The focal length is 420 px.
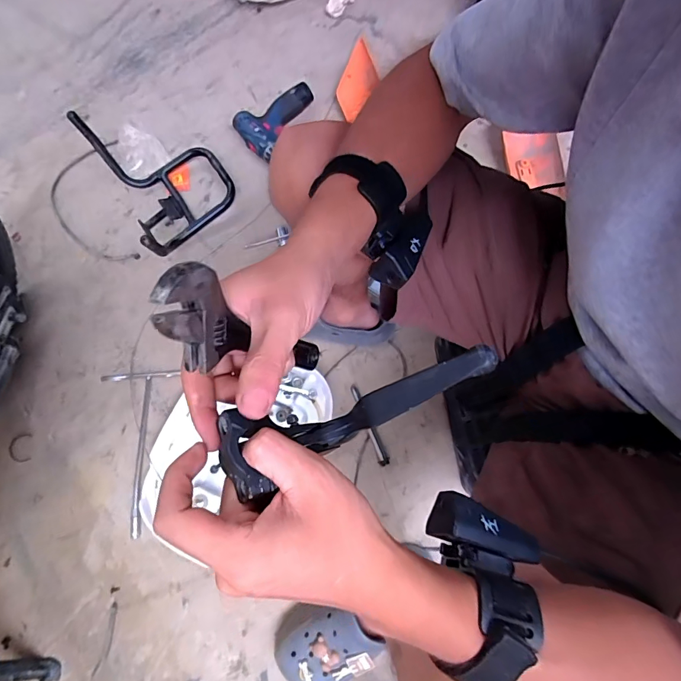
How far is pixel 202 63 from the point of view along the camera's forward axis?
3.371ft

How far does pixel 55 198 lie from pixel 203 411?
91.9cm

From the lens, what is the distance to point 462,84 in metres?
0.315

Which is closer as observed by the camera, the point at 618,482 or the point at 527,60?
the point at 527,60

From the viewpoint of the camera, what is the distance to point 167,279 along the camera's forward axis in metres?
0.187

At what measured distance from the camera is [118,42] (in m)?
1.049

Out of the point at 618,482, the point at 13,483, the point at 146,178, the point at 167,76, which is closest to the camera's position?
the point at 618,482

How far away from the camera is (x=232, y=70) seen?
3.352 feet

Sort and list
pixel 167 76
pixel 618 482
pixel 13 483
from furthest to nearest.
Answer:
pixel 167 76, pixel 13 483, pixel 618 482

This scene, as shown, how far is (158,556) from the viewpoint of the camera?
2.255 ft

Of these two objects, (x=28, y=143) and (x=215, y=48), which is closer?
(x=28, y=143)

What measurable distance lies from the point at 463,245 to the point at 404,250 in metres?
0.106

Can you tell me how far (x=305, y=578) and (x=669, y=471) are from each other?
0.352 meters

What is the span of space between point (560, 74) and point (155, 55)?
1109mm

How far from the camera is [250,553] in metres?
0.189

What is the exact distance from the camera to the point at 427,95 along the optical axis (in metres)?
0.319

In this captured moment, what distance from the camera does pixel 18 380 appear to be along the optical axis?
2.562 ft

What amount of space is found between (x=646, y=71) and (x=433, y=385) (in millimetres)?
201

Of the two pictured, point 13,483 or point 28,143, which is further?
point 28,143

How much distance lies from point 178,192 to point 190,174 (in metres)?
0.053

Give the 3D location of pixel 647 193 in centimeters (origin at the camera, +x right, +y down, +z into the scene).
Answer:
(18.1, -8.6, 24.5)

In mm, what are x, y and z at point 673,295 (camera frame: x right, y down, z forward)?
(218, -30, 273)

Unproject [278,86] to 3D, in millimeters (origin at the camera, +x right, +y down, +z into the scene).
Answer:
(-148, -602, 985)
